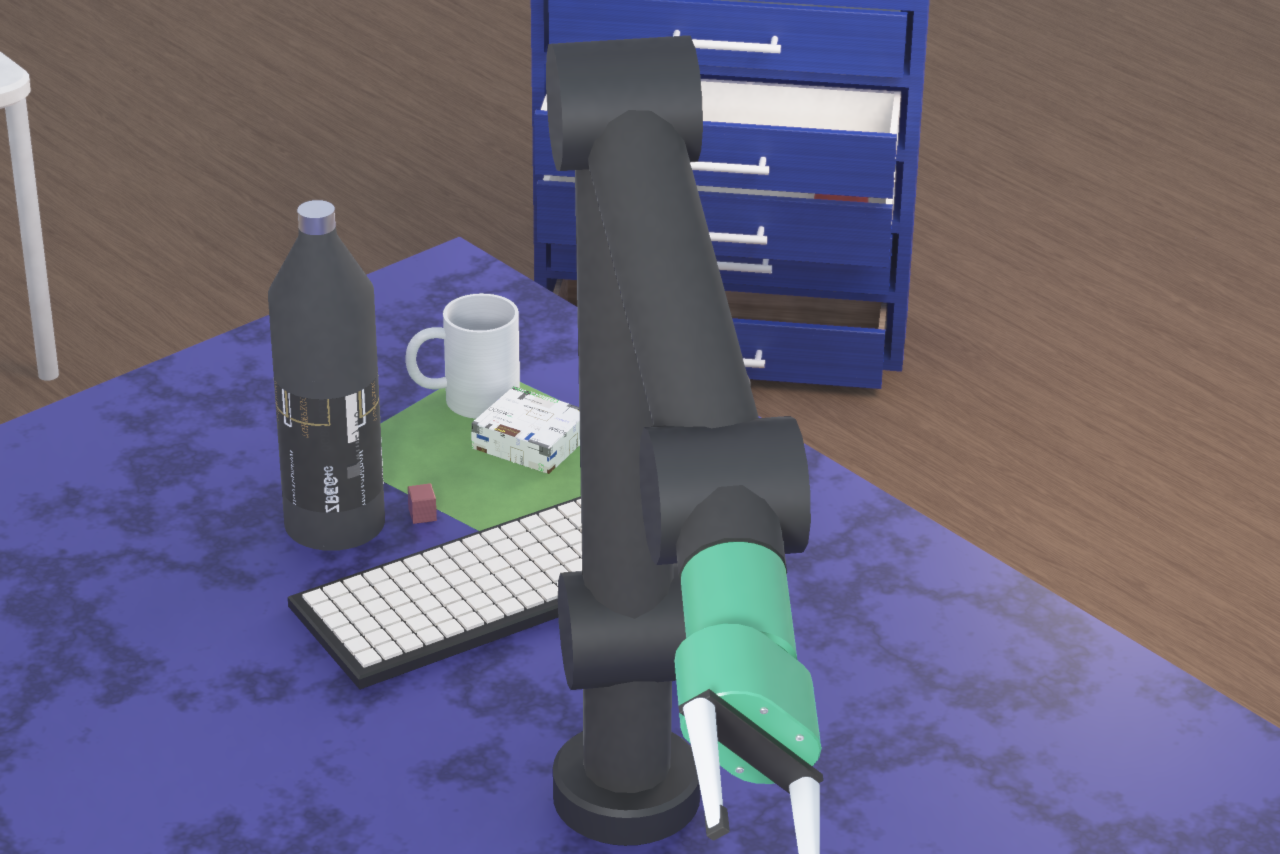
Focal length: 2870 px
What is the depth value of point (677,769) in feet?
That's 7.1 feet.
Need depth of the box located at (528,430) from the camera. Report lengths in feet.
Depth: 8.5 feet.
The mug located at (473,352) is how far from the camera in feet?
Approximately 8.6 feet.
